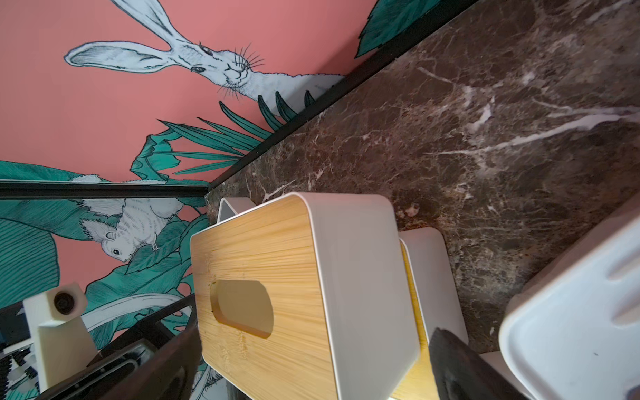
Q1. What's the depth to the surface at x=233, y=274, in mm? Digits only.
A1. 181

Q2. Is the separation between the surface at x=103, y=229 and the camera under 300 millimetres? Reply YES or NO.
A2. NO

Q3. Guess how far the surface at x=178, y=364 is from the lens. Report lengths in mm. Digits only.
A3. 77

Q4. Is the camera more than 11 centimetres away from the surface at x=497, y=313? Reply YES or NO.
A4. YES

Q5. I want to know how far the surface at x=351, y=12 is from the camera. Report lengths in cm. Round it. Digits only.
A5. 26

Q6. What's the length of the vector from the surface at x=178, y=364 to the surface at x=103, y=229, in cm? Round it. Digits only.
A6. 73

